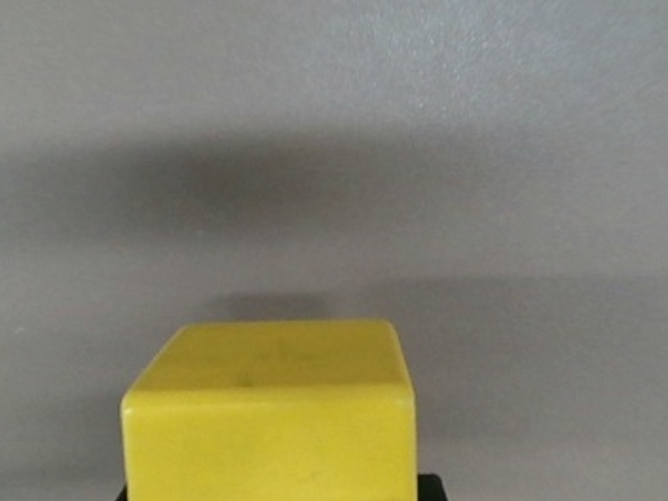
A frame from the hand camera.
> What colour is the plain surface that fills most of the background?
It is grey.
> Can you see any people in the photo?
No, there are no people in view.
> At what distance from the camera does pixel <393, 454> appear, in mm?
124mm
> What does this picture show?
It shows a close view of a yellow block-shaped object with rounded edges, at the bottom of the frame against a plain surface.
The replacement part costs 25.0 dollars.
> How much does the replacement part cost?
25.0 dollars
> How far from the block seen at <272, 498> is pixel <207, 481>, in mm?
11mm
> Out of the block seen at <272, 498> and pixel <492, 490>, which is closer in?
the block seen at <272, 498>
